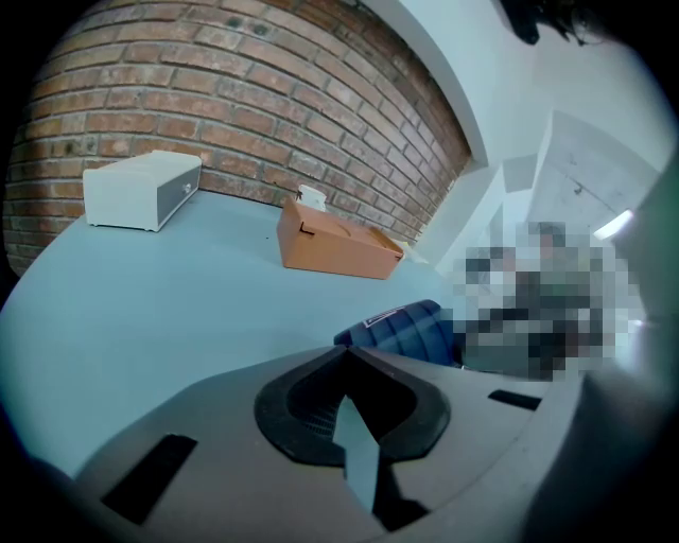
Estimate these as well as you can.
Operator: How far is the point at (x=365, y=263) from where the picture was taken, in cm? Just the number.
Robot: 31.0
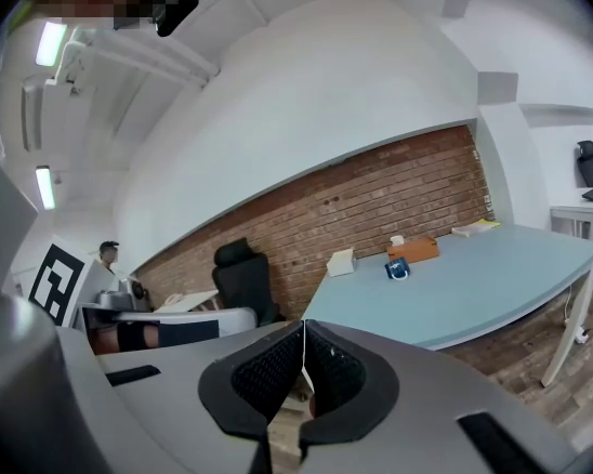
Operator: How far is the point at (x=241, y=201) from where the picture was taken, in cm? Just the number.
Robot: 121.8
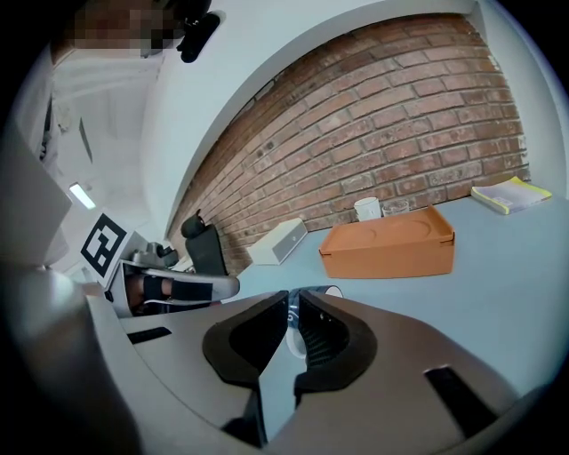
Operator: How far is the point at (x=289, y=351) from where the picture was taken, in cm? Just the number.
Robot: 17.0
